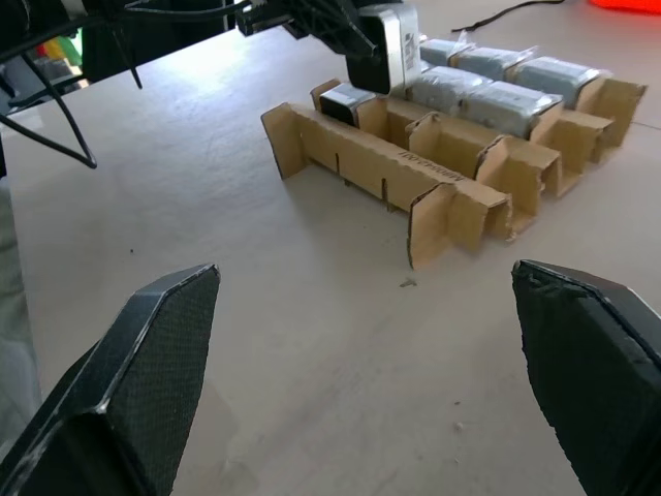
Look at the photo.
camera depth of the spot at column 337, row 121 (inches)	11
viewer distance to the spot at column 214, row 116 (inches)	16
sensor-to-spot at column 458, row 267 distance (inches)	8
